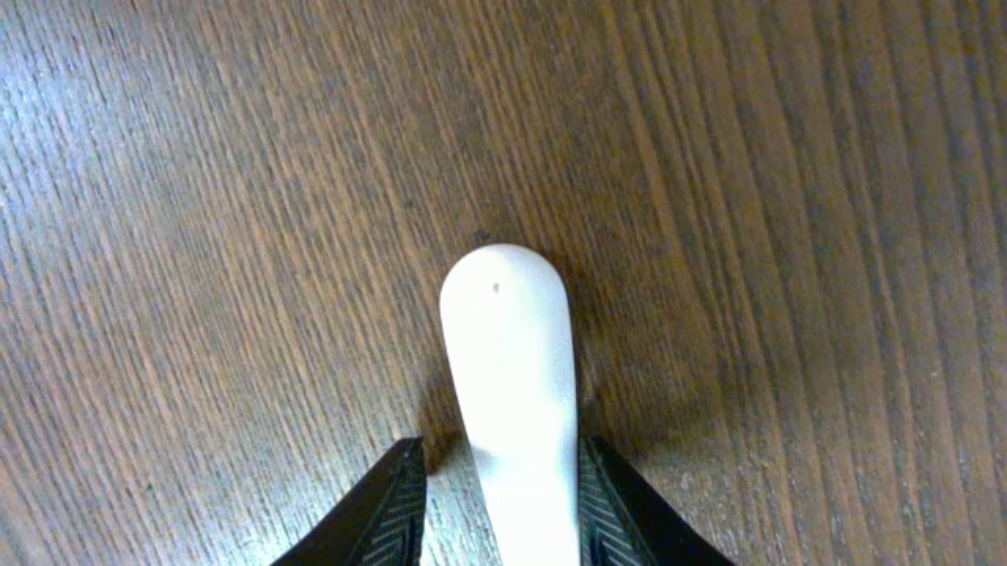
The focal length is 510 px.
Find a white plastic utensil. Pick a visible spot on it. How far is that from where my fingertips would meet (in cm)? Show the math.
Where the fingertips would meet: pixel (499, 465), depth ≈ 9.5 cm
White plastic utensil: pixel (505, 313), depth ≈ 8.6 cm
Ahead = object depth - fingertip depth = 8.6 - 9.5 = -0.9 cm
Right of the fingertips ≈ 0.1 cm
Down from the fingertips ≈ -2.9 cm
Distance = √(ahead² + right² + down²) = √((-0.9)² + 0.1² + (-2.9)²) = 3.0 cm
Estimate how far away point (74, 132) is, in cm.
9.4
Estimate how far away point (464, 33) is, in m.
0.087
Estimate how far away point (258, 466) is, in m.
0.103
